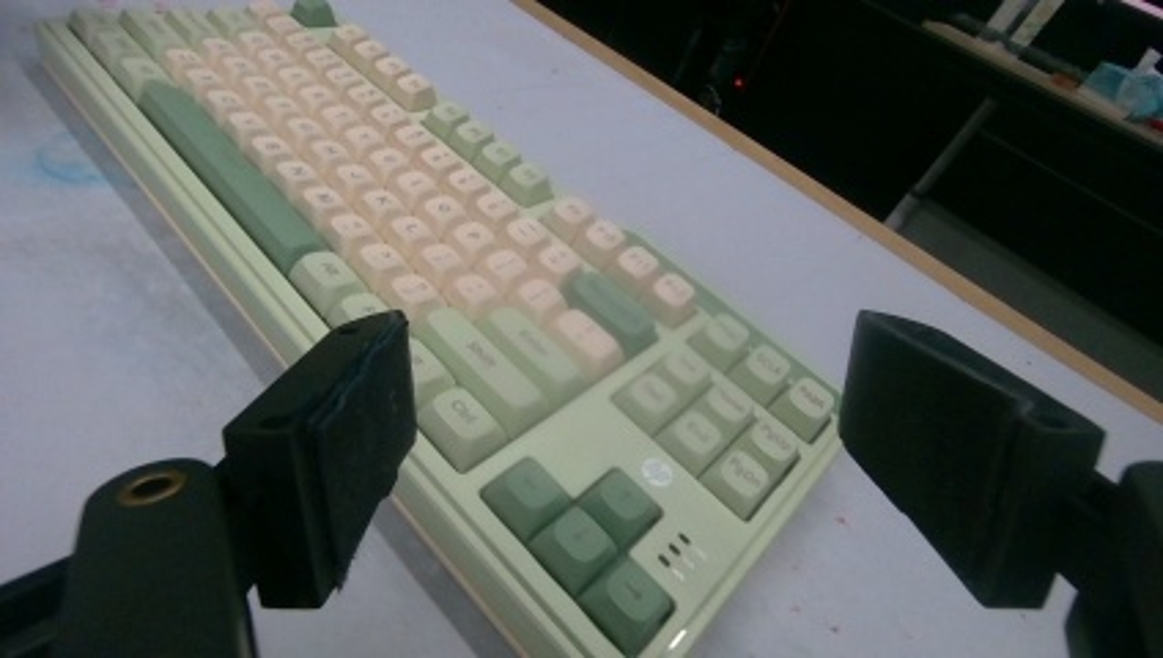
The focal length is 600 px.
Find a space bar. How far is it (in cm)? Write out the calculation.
Location: (283, 237)
Endpoints: (211, 188), (244, 159)
Size in pixels = √((244 − 211)² + (188 − 159)²) = 44 px
Physical size ≈ 1.6 cm
Depth = focal length × physical size / size in pixels = 600 × 1.6 / 44 = 21.8 cm
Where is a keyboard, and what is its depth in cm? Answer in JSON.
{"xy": [626, 445], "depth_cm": 18.9}
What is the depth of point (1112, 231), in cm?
131.1
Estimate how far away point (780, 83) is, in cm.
179.9
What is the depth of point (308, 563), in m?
0.067
